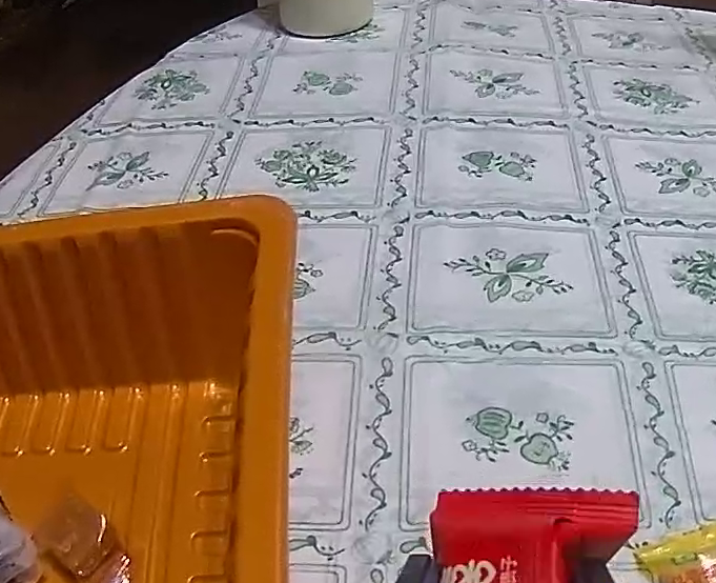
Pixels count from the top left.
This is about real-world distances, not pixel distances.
I'm wondering how far the point at (696, 177) is from the point at (284, 297). Answer in a sentence.

Measured in 3D, the distance from the point at (284, 297) to the point at (696, 177) is 25.9 cm.

I'm wondering how far the point at (692, 380) is from the point at (54, 464). Answer in a sentence.

Measured in 3D, the distance from the point at (54, 464) to the point at (692, 380) is 24.8 cm.

I'm wondering how far the point at (110, 304) is from the point at (93, 385). Answer in a sentence.

Measured in 3D, the distance from the point at (93, 385) to the point at (110, 304) is 3.9 cm.

Estimate the camera's range to the point at (692, 380). Answer in a sentence.

From the viewpoint of this photo, the point at (692, 380) is 28.3 cm away.

What is the depth value of the point at (54, 464)? Answer in a sentence.

From the lens, the point at (54, 464) is about 27.7 cm away.

Could you estimate how far the point at (93, 385) is from the camera? Answer in a sentence.

The estimated depth of the point at (93, 385) from the camera is 29.9 cm.

Compute the depth of the point at (143, 404) in camera coordinates. Answer in a sentence.

The point at (143, 404) appears at a camera distance of 29.4 cm.

So how far away from us is the point at (110, 304) in this picture? Answer in a sentence.

The point at (110, 304) lies at roughly 28.2 cm from the camera.

